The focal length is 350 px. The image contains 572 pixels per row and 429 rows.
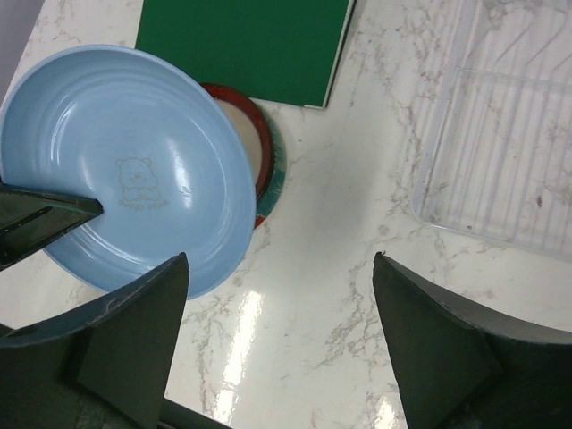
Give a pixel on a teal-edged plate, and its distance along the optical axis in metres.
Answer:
(273, 192), 0.427 metres

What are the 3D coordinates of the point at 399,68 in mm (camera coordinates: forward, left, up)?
(456, -152, 193)

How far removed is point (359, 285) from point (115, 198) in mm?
281

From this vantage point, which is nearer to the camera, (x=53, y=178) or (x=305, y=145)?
(x=53, y=178)

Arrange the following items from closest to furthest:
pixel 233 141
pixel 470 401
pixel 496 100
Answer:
pixel 470 401 < pixel 233 141 < pixel 496 100

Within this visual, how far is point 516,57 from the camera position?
427 mm

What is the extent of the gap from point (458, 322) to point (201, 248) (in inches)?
9.38

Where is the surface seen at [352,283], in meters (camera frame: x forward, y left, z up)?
(0.420, -0.082, -0.082)

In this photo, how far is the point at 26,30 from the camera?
0.624 metres

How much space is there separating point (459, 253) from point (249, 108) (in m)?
0.305

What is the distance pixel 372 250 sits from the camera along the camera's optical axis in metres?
0.422

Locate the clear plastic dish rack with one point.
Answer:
[500,134]

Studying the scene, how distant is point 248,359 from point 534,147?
1.391ft

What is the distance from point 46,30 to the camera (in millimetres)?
609

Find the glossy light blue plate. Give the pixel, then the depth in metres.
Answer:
(134,179), 0.283 metres

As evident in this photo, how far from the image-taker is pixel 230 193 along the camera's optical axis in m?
0.270

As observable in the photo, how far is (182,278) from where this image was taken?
13.9cm

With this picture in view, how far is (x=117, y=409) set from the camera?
86mm

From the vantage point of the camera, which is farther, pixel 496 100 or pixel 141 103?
pixel 496 100

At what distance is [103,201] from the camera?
290 millimetres
